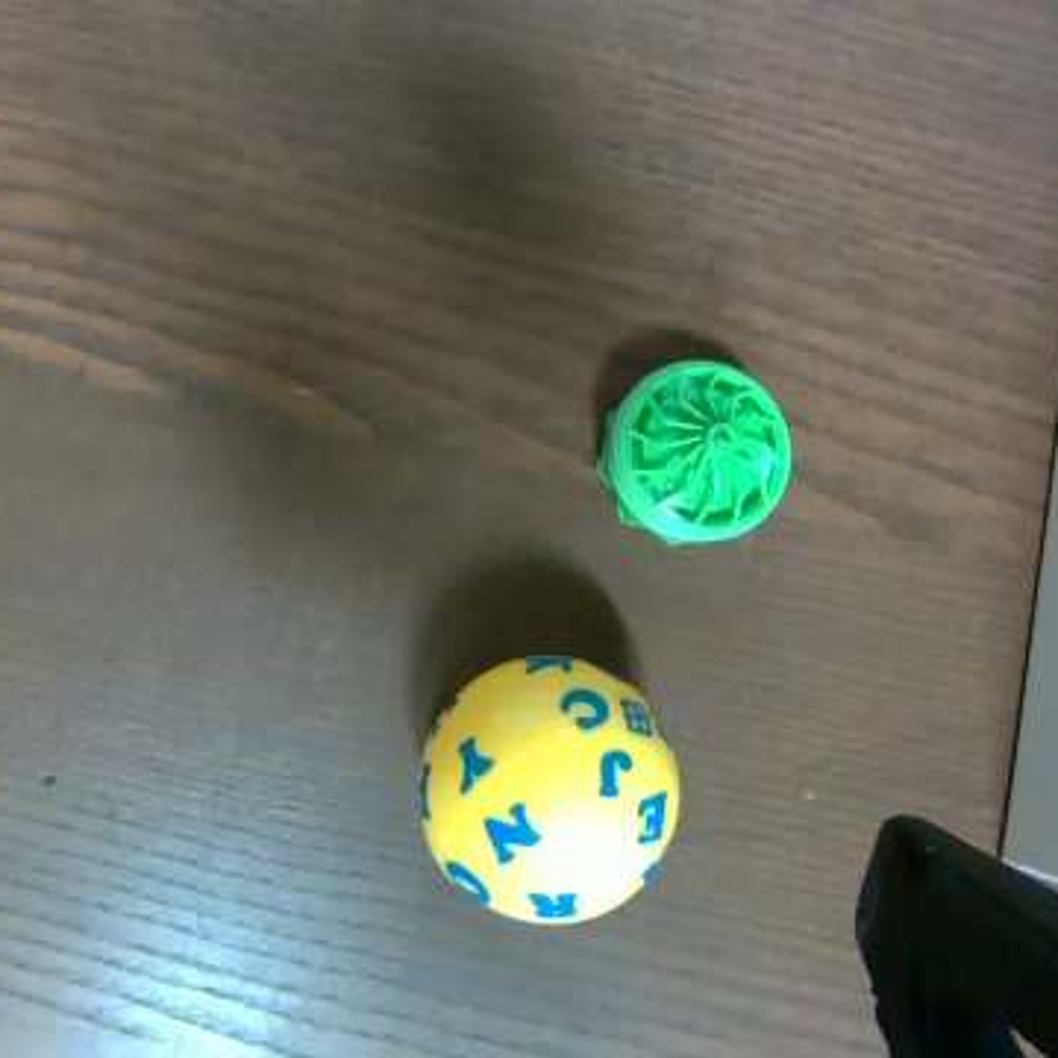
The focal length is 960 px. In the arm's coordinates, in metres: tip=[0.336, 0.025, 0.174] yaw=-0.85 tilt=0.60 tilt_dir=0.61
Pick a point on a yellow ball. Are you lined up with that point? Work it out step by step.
Yellow ball: pixel (551, 765)
Going straight down, the gripper lands at: (340, 737)
Error right in the image ≈ 0.047 m
Error up in the image ≈ -0.001 m
Image right, in the arm's axes = (cos(yaw), sin(yaw)) = (cos(-0.85), sin(-0.85)) = (0.660, -0.751)
Image up, in the arm's axes = (-sin(yaw), cos(yaw)) = (0.751, 0.660)
Move = error right · image right + error up · image up = 0.047 · (0.660, -0.751) + (-0.001) · (0.751, 0.660) = (0.030, -0.036) m
New position = tip + move = (0.336, 0.025) + (0.030, -0.036) = (0.366, -0.011) m
Distance to move = √(0.030² + (-0.036)²) = 0.047 m
Lined up (within 0.02 m)? 0.047 ≥ 0.02, so no
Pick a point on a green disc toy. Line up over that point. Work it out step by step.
Green disc toy: pixel (695, 459)
Going straight down, the gripper lands at: (340, 737)
Error right in the image ≈ 0.096 m
Error up in the image ≈ 0.078 m
Image right, in the arm's axes = (cos(yaw), sin(yaw)) = (cos(-0.85), sin(-0.85)) = (0.660, -0.751)
Image up, in the arm's axes = (-sin(yaw), cos(yaw)) = (0.751, 0.660)
Move = error right · image right + error up · image up = 0.096 · (0.660, -0.751) + 0.078 · (0.751, 0.660) = (0.122, -0.021) m
New position = tip + move = (0.336, 0.025) + (0.122, -0.021) = (0.458, 0.004) m
Distance to move = √(0.122² + (-0.021)²) = 0.124 m
Already lined up (within 0.02 m)? 0.124 ≥ 0.02, so no
